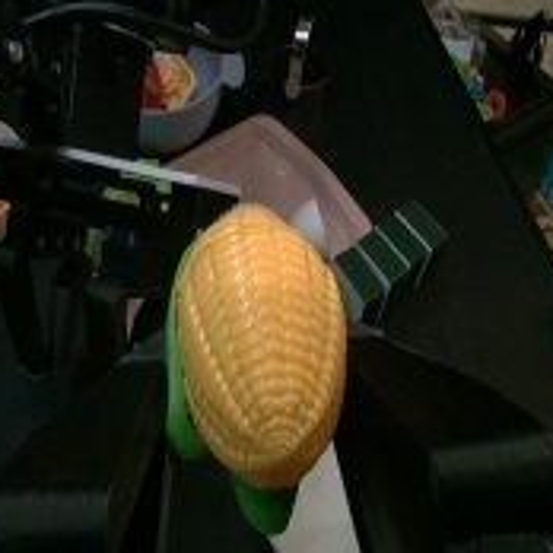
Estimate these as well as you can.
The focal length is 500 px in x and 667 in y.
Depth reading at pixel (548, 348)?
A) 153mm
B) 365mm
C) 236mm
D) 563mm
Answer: B)
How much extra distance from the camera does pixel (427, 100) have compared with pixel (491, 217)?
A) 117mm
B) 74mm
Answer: B)
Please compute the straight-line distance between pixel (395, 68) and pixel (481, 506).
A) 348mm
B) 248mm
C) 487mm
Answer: C)
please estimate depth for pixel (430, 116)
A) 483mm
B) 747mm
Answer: A)
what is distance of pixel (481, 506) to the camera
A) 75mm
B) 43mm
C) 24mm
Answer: A)
